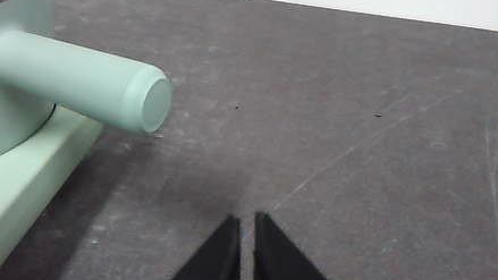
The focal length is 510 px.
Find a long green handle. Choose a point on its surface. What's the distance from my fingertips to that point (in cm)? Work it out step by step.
Where the fingertips would meet: pixel (249, 232), depth ≈ 12.3 cm
Long green handle: pixel (78, 79), depth ≈ 22.3 cm
Forward = object depth − fingertip depth = 22.3 − 12.3 = 10.0 cm
Right of the fingertips ≈ -7.3 cm
Down from the fingertips ≈ -4.2 cm
Straight-line distance = √(forward² + right² + down²) = √(10.0² + (-7.3)² + (-4.2)²) = 13.1 cm
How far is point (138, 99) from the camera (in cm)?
21.5
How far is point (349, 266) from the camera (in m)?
0.300
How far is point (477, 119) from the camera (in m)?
0.475
